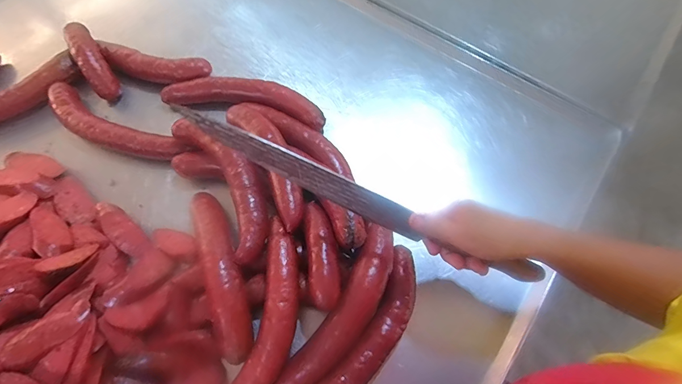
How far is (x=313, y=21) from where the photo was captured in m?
0.647

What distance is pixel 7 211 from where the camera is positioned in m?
0.463

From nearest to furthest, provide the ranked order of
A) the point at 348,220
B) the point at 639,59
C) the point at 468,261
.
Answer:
the point at 468,261
the point at 348,220
the point at 639,59

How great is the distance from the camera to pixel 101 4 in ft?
2.215

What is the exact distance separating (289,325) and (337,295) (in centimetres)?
6.3

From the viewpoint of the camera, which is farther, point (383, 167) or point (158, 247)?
point (383, 167)

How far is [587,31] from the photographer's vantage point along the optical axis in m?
1.059

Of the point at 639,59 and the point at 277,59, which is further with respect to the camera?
the point at 639,59

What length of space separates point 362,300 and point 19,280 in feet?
1.221

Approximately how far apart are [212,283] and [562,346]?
1.273 metres

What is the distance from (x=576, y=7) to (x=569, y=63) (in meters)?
0.244

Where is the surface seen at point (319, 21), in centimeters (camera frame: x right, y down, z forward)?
(-3.9, -30.7, 64.0)

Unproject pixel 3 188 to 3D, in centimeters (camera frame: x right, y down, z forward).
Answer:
(-46.1, -0.4, 49.1)

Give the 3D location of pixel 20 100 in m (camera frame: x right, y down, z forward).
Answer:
(-0.502, -0.142, 0.561)

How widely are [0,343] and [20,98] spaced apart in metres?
0.398

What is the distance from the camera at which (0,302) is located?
369mm

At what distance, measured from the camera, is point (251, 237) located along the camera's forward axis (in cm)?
41.6

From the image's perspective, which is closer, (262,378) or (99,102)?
(262,378)

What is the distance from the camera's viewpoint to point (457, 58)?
61.3 centimetres

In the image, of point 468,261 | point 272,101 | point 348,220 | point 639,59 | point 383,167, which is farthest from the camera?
point 639,59

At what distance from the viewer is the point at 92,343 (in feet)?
1.216

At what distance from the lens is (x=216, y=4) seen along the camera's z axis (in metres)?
0.678

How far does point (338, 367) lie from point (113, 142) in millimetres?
445
